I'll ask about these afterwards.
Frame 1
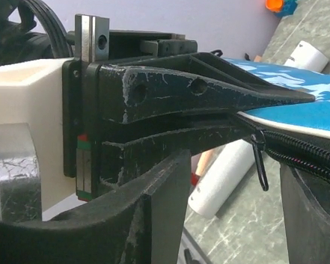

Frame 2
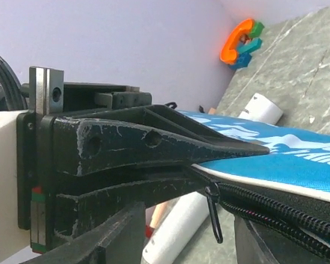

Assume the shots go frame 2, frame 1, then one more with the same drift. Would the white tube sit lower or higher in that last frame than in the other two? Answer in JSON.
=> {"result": "higher"}
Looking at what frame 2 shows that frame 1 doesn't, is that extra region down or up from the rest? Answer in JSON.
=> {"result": "up"}
